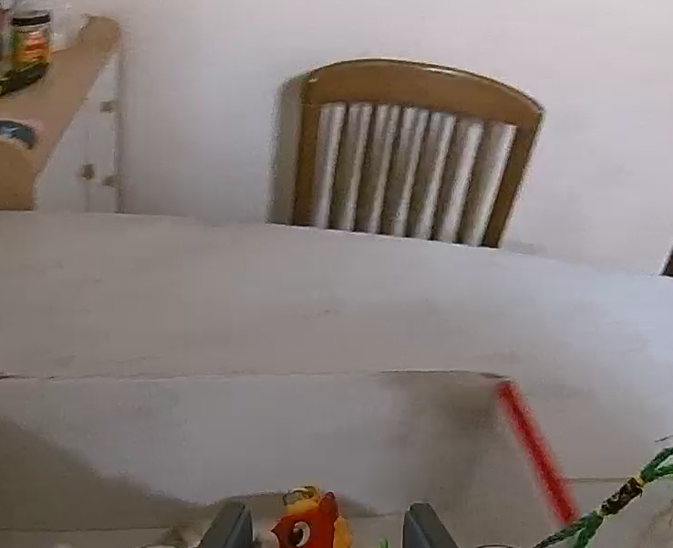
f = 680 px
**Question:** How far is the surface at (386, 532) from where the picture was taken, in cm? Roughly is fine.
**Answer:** 37

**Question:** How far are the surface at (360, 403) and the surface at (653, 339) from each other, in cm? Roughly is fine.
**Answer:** 40

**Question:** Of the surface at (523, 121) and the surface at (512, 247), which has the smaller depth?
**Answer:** surface at (523, 121)

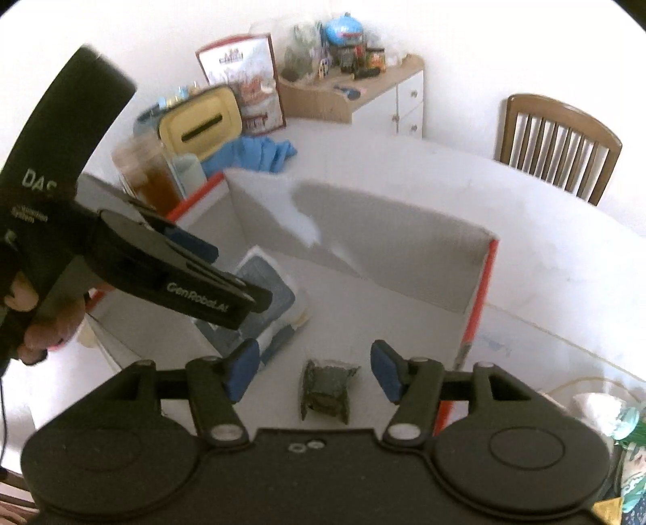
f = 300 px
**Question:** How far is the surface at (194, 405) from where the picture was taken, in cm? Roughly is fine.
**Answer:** 7

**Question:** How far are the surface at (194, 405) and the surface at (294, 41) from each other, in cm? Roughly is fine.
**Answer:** 93

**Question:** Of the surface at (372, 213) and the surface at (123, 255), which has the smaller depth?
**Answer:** surface at (123, 255)

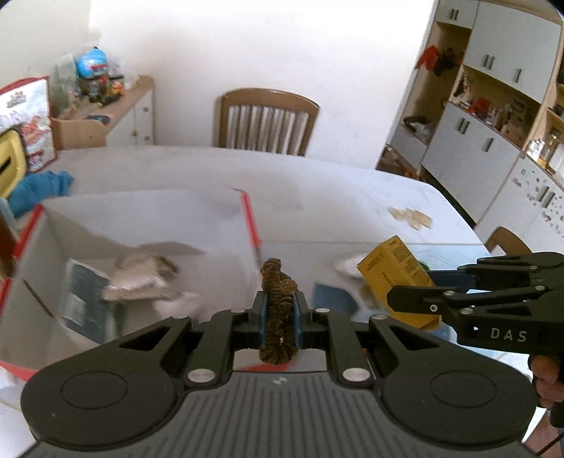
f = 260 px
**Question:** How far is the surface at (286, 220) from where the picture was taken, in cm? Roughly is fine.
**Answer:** 47

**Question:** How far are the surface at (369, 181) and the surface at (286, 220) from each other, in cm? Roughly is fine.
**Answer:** 31

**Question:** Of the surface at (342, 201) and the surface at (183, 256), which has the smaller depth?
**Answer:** surface at (183, 256)

